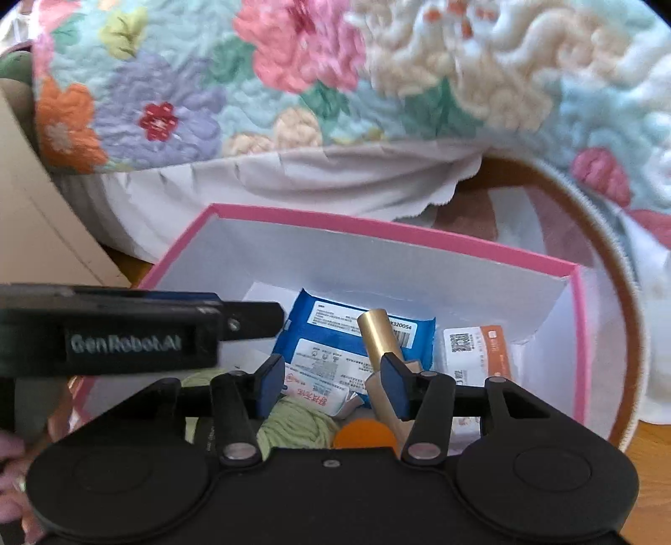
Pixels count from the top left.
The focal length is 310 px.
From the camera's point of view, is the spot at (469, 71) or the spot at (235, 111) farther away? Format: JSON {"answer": "spot at (235, 111)"}
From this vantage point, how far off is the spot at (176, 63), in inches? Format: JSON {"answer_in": 8.4}
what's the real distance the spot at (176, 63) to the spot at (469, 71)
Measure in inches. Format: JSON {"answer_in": 10.2}
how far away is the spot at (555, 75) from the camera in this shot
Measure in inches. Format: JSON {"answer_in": 3.7}
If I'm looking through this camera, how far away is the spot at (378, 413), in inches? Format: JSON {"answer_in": 7.5}
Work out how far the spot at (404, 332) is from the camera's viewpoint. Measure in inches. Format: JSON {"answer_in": 9.3}
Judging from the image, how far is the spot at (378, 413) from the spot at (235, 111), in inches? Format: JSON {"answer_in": 11.3}
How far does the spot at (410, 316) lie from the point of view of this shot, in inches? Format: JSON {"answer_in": 9.7}
